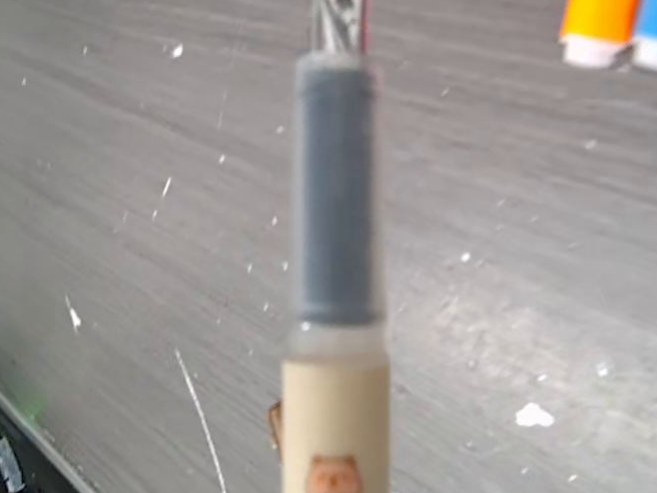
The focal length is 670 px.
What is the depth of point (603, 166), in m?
0.177
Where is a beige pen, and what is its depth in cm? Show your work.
Location: (332, 369)
Opposite edges: (282, 380), (389, 380)
Size in pixels = 389 - 282 = 107 px
Actual size ~ 1.2 cm
Depth = focal length * actual size / size in pixels = 670 * 1.2 / 107 = 7.5 cm
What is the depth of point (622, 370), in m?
0.184
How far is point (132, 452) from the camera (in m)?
0.374
